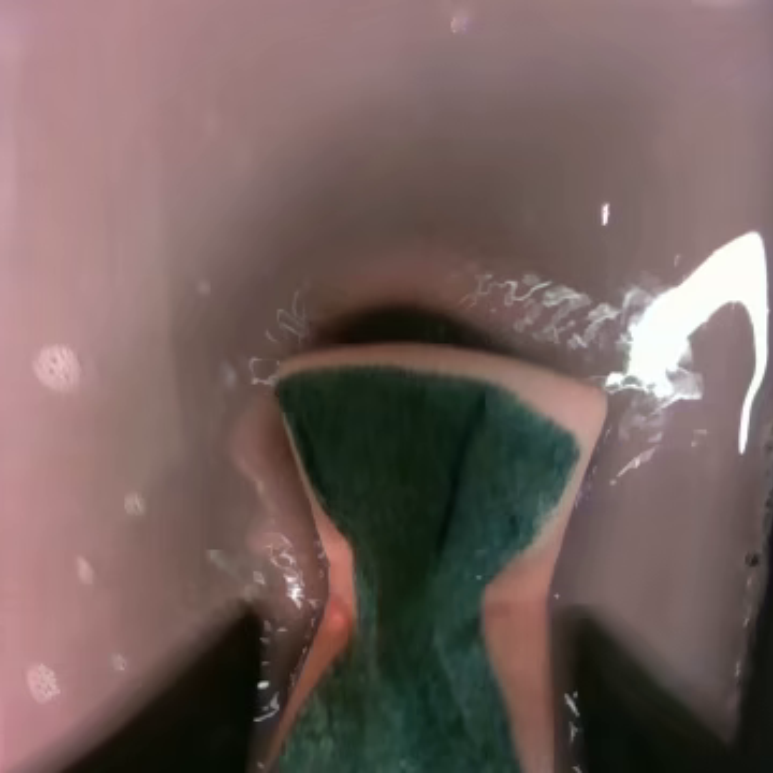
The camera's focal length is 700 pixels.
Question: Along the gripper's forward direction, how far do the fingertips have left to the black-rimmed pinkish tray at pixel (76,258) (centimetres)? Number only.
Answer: 6.5

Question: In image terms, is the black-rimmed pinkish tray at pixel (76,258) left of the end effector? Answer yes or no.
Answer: yes

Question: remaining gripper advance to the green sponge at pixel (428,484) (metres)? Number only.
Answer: 0.005

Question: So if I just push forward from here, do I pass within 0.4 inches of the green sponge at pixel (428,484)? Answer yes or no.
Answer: no

